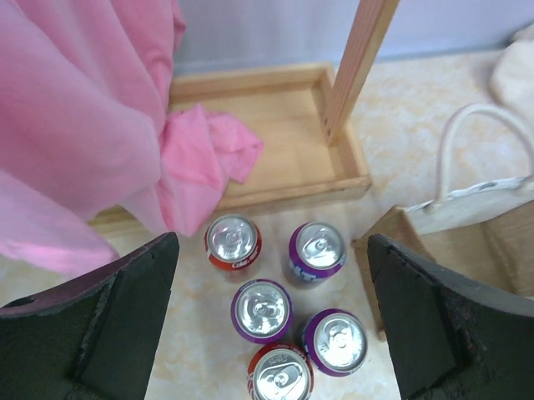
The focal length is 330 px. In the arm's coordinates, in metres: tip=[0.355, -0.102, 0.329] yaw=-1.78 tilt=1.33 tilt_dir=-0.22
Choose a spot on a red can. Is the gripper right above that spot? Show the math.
Red can: at (232, 242)
Spot straight below the gripper: (265, 305)
Gap right in the picture ≈ -0.037 m
Gap up in the picture ≈ 0.066 m
Picture right, in the arm's axes = (cos(yaw), sin(yaw)) = (cos(-1.78), sin(-1.78)) = (-0.208, -0.978)
Picture up, in the arm's axes = (-sin(yaw), cos(yaw)) = (0.978, -0.208)
Move = gap right × picture right + gap up × picture up = -0.037 × (-0.208, -0.978) + 0.066 × (0.978, -0.208) = (0.072, 0.022) m
Target = tip + move = (0.355, -0.102) + (0.072, 0.022) = (0.427, -0.080) m
Length of the move = √(0.072² + 0.022²) = 0.075 m
Lined up (within 0.02 m)? 0.075 ≥ 0.02, so no
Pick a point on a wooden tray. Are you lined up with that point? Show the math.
Wooden tray: at (274, 125)
Spot straight below the gripper: (265, 305)
Gap right in the picture ≈ 0.012 m
Gap up in the picture ≈ 0.303 m
Picture right, in the arm's axes = (cos(yaw), sin(yaw)) = (cos(-1.78), sin(-1.78)) = (-0.208, -0.978)
Picture up, in the arm's axes = (-sin(yaw), cos(yaw)) = (0.978, -0.208)
Move = gap right × picture right + gap up × picture up = 0.012 × (-0.208, -0.978) + 0.303 × (0.978, -0.208) = (0.294, -0.075) m
Target = tip + move = (0.355, -0.102) + (0.294, -0.075) = (0.649, -0.177) m
Length of the move = √(0.294² + (-0.075)²) = 0.303 m
Lined up (within 0.02 m)? 0.303 ≥ 0.02, so no
